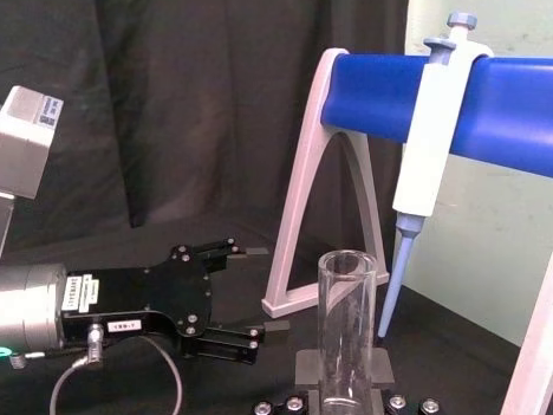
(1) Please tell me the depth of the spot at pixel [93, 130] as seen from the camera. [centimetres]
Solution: About 68.8cm.
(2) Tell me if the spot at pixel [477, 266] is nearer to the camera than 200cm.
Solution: Yep.
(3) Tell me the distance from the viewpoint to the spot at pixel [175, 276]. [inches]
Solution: About 13.7in.
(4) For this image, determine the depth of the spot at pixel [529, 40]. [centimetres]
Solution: About 65.8cm.
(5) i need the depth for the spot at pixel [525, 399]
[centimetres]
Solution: About 25.9cm.
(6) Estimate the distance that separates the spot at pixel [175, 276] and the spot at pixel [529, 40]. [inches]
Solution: About 24.3in.
